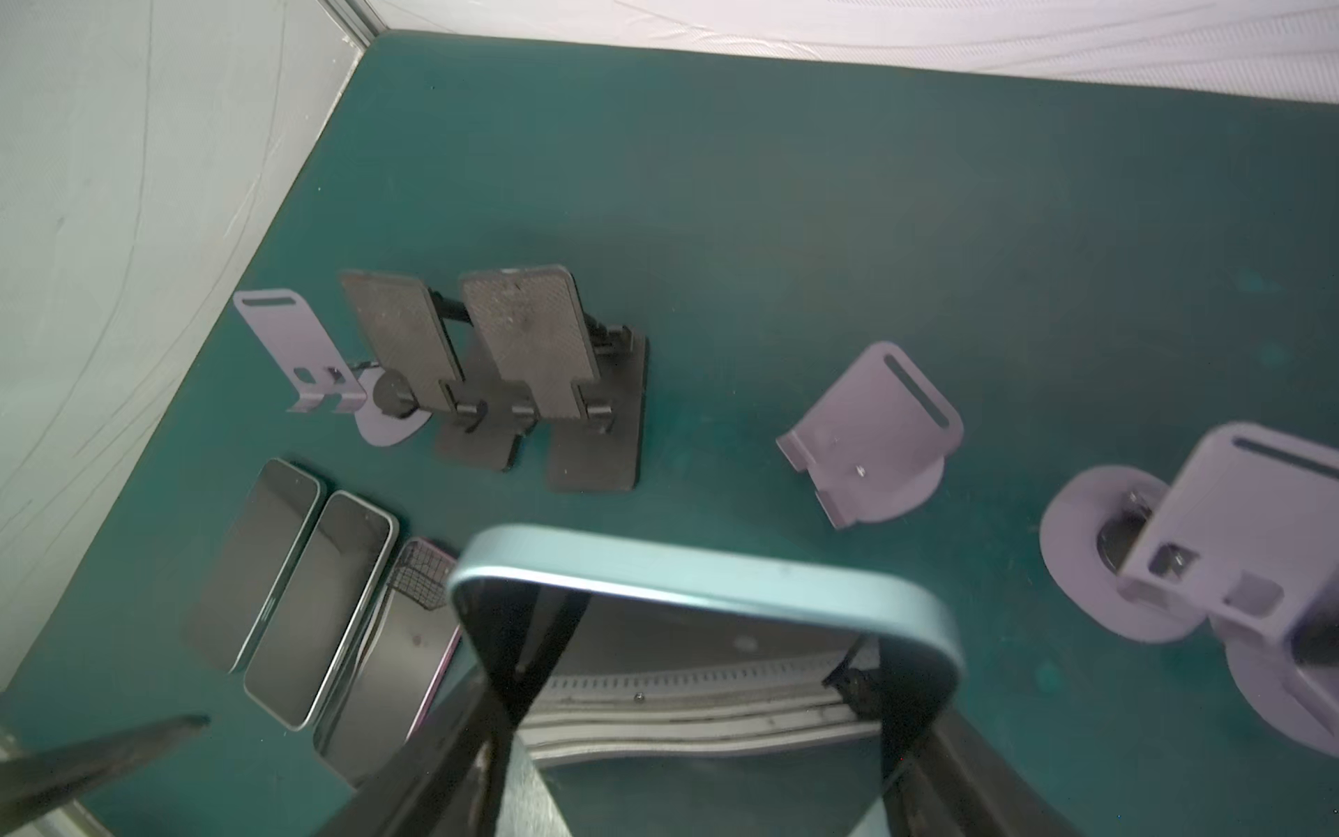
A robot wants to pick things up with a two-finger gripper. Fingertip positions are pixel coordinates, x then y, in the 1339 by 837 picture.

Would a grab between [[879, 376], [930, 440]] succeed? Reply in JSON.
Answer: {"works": false, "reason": "too_narrow"}

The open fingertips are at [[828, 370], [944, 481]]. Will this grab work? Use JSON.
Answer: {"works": true}

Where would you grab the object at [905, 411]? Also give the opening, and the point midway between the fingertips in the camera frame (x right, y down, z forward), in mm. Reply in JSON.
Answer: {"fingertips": [[821, 359], [939, 506]], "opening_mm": 90, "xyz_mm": [94, 12, 242]}

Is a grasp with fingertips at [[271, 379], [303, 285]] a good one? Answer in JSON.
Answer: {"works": true}

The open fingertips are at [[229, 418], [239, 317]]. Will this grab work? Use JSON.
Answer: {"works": false, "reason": "misses"}

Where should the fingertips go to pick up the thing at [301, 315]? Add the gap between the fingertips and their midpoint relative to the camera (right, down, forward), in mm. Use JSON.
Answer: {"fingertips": [[268, 375], [303, 292]], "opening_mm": 59, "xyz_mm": [-285, -46, 327]}

